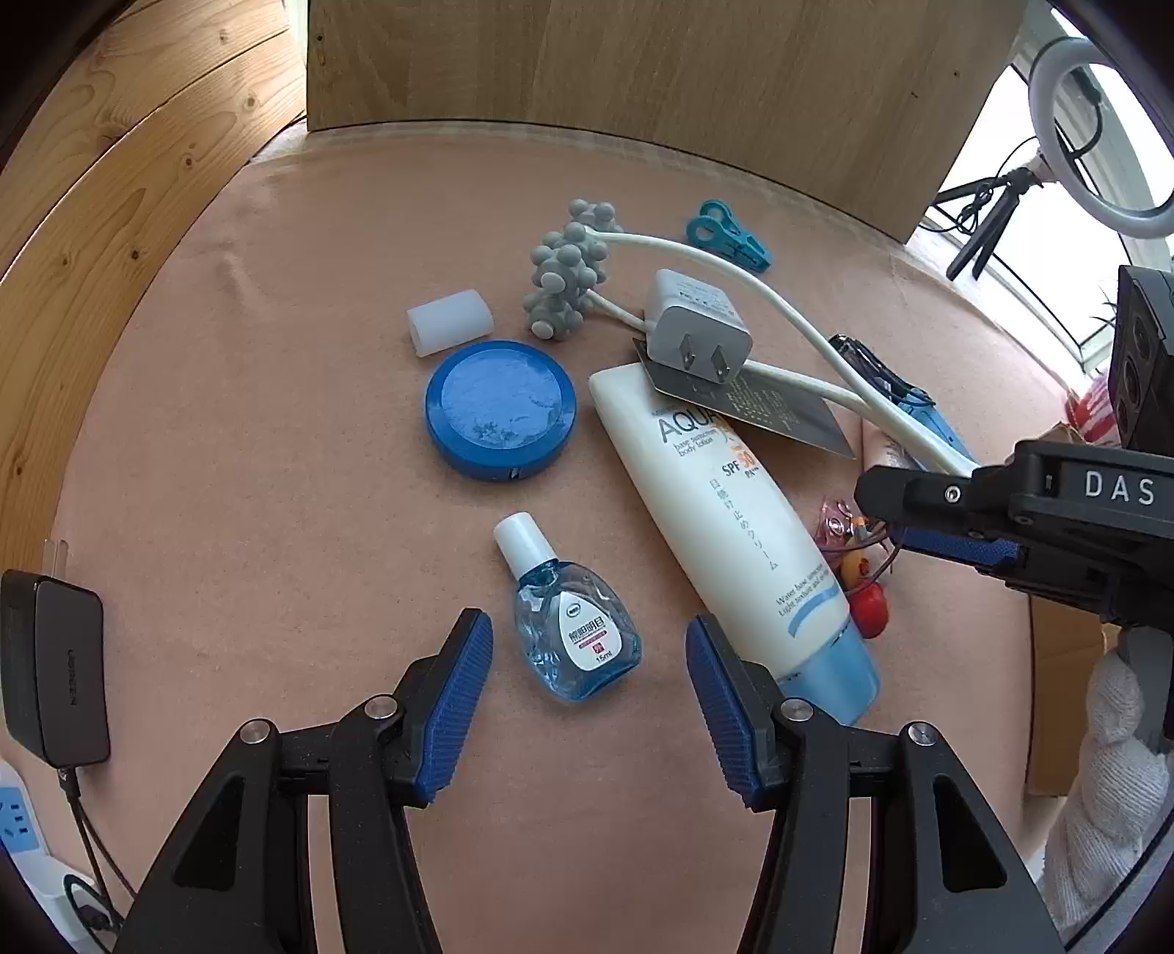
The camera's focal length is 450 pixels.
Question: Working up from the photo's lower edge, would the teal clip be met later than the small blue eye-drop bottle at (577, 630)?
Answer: yes

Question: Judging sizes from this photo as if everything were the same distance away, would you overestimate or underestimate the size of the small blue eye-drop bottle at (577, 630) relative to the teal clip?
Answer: overestimate

